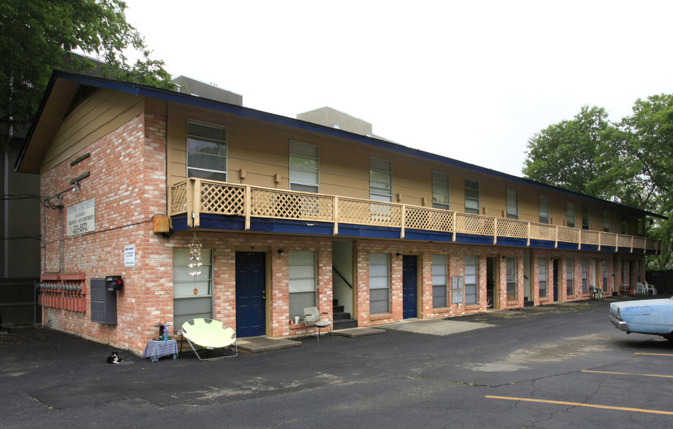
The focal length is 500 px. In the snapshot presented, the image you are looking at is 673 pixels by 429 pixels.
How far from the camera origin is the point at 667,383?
791cm

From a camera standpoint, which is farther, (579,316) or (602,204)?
(602,204)

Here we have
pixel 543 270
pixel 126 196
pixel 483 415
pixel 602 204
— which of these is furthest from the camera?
pixel 602 204

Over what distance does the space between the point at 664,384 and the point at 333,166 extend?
10.4 meters

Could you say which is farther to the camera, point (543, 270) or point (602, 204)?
point (602, 204)

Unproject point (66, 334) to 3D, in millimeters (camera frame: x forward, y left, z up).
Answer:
(15696, 8467, -3754)

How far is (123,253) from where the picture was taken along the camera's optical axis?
12479 mm

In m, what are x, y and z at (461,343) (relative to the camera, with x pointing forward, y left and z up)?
(12.90, -3.27, -3.38)

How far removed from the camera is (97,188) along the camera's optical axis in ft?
46.5

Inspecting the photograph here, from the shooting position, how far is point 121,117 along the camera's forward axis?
13.0 m

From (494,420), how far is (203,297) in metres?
8.25

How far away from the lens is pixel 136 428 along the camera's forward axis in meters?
6.18

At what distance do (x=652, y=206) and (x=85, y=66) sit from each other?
145 ft

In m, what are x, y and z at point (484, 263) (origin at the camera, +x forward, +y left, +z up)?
(21.19, -6.37, -2.11)

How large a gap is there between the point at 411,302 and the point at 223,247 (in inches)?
324

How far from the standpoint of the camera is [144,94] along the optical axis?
11251 millimetres

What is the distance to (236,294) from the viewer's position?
43.4ft

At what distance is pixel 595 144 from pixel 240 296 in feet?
125

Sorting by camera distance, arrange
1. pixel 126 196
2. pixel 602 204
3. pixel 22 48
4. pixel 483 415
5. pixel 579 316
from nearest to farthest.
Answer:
pixel 483 415, pixel 126 196, pixel 22 48, pixel 579 316, pixel 602 204

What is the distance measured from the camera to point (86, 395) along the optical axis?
7963 mm

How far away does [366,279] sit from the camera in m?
16.4

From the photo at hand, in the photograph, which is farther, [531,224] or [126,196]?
[531,224]

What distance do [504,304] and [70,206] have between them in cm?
1765
